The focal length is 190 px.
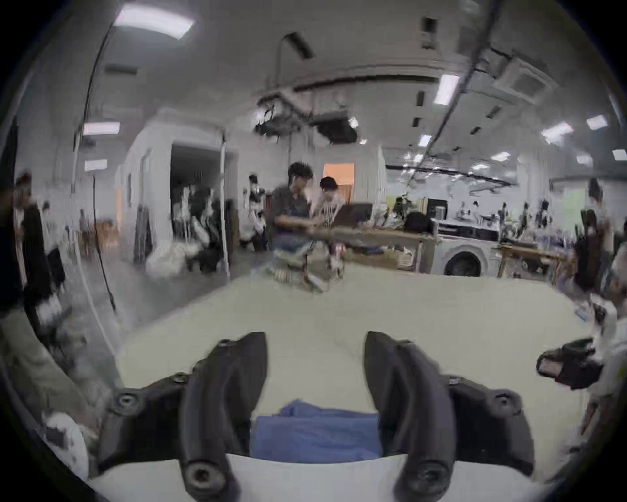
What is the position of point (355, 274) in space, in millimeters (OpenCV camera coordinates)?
(218, 121, 955)

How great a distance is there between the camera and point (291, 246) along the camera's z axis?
1.619 m

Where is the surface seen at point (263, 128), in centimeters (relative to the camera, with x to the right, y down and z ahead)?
(-152.8, -375.1, 474.8)

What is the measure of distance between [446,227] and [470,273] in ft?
1.504

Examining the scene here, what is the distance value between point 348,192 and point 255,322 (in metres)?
6.168

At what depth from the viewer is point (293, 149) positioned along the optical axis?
5676 millimetres

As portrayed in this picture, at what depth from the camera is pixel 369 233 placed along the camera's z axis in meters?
1.409

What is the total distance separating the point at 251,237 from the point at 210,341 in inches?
137.29

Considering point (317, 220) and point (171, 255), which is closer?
point (317, 220)

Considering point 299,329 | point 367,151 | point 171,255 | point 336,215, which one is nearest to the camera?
point 299,329

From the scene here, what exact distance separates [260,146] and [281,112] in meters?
1.250

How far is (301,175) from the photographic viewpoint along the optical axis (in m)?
1.594

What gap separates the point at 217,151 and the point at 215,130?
54.1 centimetres

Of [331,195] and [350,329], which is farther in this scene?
[331,195]

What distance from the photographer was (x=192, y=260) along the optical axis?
94.13 inches

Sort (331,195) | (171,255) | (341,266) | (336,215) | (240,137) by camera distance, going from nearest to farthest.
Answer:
(341,266) < (336,215) < (331,195) < (171,255) < (240,137)

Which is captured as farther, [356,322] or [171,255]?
[171,255]

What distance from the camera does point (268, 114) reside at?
440.5 cm

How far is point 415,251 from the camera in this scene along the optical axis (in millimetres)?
1486

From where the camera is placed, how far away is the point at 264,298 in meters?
0.673

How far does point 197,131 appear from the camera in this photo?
3030mm

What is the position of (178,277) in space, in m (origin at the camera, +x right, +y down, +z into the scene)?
(-2.135, 0.409, 2.421)

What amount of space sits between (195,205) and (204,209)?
0.182 m
